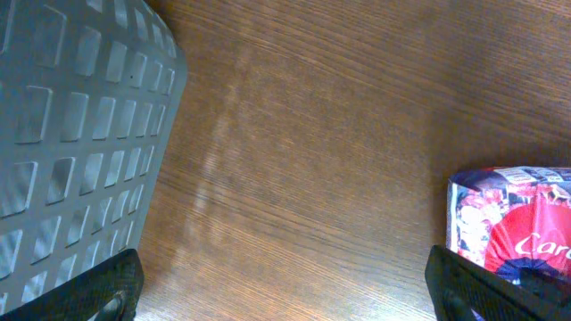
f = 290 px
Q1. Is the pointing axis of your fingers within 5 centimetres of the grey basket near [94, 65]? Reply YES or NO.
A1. NO

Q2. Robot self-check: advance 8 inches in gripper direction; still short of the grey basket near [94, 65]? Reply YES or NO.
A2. NO

